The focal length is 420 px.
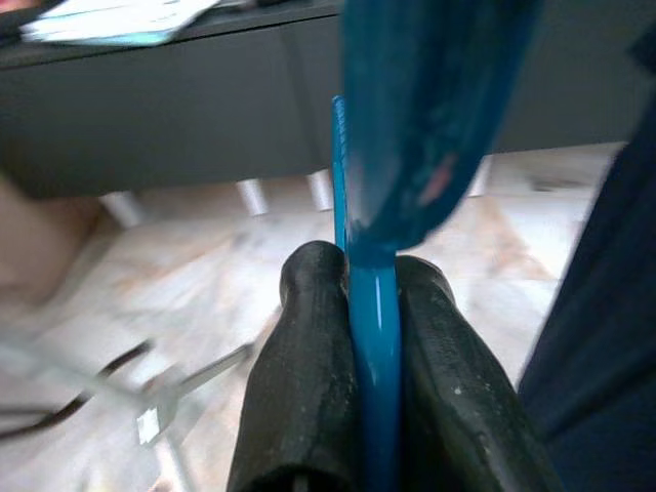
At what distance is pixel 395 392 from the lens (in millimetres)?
65

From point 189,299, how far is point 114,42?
0.576m

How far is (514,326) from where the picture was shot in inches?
33.32

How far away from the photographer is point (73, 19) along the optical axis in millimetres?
745

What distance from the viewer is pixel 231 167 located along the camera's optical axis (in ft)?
3.023

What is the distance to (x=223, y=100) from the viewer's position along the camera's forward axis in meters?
0.803

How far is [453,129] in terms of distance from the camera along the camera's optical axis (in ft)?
0.207

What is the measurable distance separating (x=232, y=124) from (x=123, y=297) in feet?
1.805

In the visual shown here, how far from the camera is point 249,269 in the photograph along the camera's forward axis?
1049 millimetres

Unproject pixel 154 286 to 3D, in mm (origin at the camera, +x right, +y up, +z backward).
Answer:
(-456, -97, -1068)

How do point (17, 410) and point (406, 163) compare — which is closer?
point (406, 163)

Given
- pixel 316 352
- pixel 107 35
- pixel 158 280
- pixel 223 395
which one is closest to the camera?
pixel 316 352

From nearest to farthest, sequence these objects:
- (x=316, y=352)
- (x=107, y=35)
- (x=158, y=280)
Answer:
(x=316, y=352) → (x=107, y=35) → (x=158, y=280)

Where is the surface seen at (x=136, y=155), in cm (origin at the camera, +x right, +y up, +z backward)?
(-42.6, 20.7, -90.5)

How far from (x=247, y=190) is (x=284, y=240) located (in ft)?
0.529

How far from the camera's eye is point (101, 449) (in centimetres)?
82.2

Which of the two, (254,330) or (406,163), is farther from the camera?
(254,330)

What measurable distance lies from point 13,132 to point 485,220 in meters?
1.097

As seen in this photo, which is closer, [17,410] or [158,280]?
[17,410]

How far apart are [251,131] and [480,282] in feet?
1.958

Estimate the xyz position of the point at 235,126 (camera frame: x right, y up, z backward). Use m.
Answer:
(-0.195, 0.251, -0.844)

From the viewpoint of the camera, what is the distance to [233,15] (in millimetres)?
711
